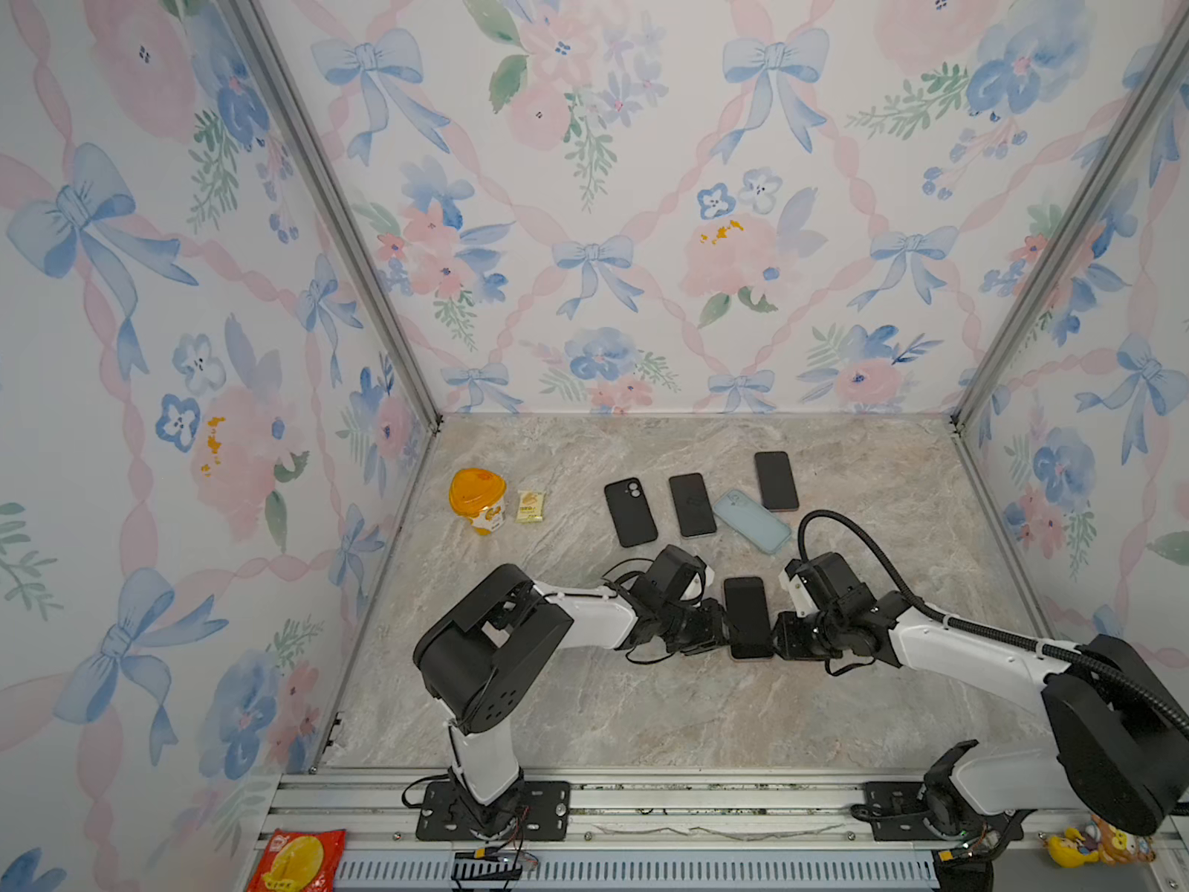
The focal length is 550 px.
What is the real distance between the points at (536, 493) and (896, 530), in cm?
69.8
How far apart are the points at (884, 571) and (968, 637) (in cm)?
11.9
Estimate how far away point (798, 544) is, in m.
0.821
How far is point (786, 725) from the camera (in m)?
0.835
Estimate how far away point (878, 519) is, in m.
1.068
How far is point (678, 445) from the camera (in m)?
1.186
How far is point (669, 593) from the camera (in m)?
0.744
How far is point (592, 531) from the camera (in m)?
1.047
